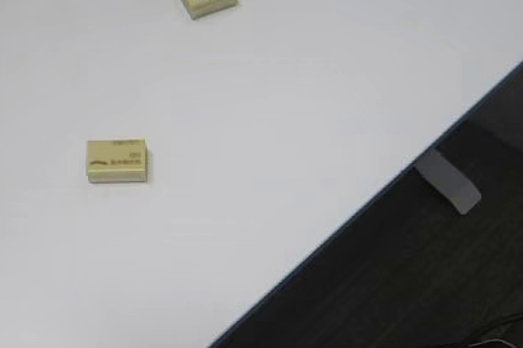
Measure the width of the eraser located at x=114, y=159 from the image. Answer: 3.2 centimeters.
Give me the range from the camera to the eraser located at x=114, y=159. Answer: 34.6 centimeters.
